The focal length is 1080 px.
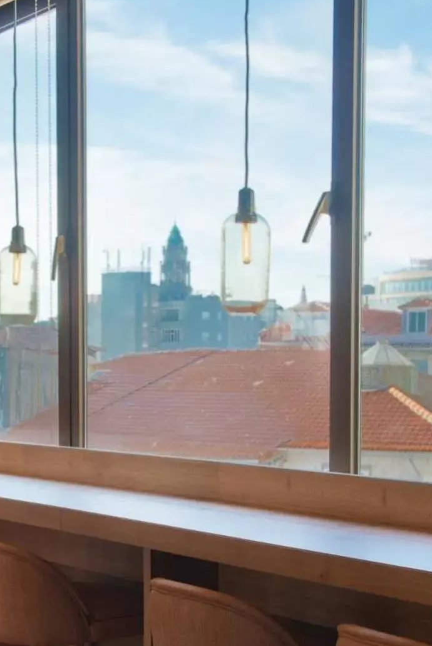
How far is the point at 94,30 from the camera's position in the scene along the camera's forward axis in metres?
3.65

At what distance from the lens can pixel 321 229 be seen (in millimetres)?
2825

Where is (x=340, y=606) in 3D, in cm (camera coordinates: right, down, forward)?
(28, 63, 237)

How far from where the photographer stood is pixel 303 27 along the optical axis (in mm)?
2921

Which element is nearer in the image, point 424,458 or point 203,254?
point 424,458

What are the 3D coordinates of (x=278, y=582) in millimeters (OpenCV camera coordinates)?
(148, 609, 2503)

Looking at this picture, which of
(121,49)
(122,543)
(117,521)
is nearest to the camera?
(117,521)

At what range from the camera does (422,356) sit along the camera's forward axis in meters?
2.58

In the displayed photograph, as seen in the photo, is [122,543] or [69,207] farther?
[69,207]

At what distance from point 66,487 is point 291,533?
107cm

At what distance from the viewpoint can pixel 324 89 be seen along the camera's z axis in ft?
9.37

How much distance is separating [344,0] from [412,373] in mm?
939

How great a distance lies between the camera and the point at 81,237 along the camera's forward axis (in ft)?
12.0

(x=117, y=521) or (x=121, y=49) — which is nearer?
(x=117, y=521)

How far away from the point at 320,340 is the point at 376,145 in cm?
50

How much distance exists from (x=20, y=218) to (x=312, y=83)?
4.06 feet

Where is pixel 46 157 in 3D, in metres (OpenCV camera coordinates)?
(-0.58, -0.56, 3.76)

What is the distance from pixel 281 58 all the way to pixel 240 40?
20 cm

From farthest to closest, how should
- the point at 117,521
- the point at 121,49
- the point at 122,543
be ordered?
1. the point at 121,49
2. the point at 122,543
3. the point at 117,521

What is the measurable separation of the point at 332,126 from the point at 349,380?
25.2 inches

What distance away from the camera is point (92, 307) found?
11.9 feet

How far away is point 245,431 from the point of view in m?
3.02

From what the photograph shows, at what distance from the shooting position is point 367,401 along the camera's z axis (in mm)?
2706
